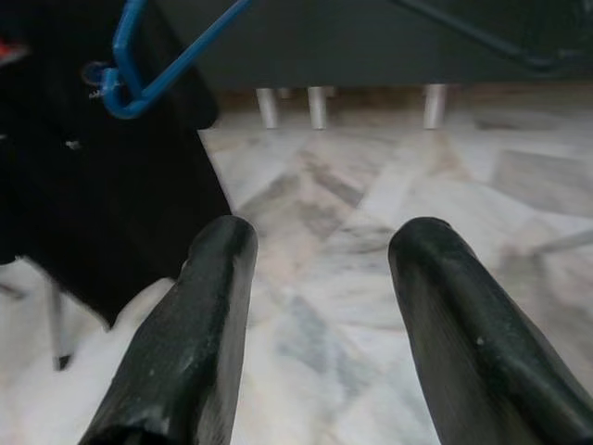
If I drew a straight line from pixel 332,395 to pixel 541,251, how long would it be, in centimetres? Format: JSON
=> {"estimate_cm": 60.1}
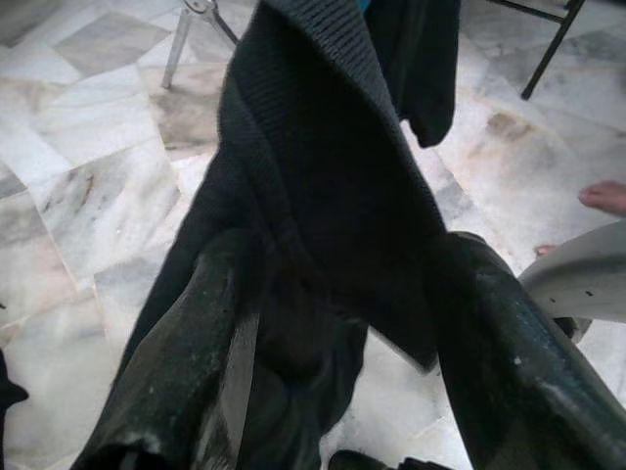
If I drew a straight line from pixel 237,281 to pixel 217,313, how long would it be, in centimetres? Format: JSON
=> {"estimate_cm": 1.0}
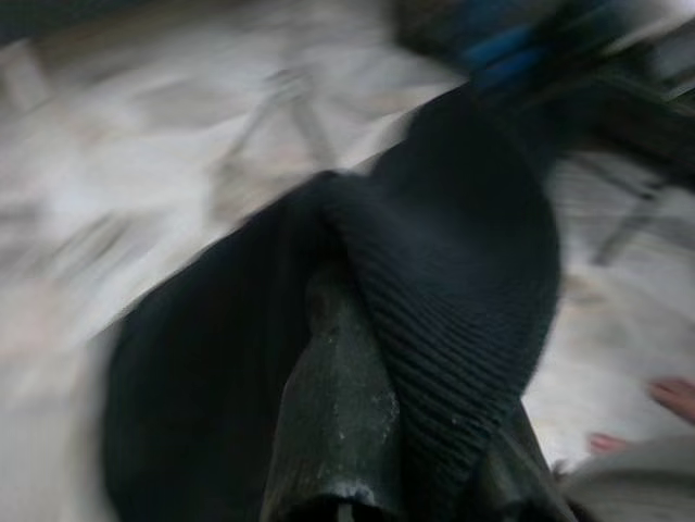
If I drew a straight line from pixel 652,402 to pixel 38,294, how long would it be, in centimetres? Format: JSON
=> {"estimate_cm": 125.2}
